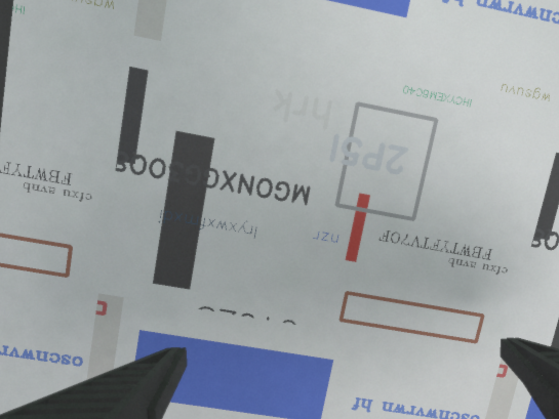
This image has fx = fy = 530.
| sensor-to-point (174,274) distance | 15.4 cm. |
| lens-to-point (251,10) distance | 14.1 cm. |
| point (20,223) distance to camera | 15.1 cm. |
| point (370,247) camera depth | 15.3 cm. |
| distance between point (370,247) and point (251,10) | 7.3 cm. |
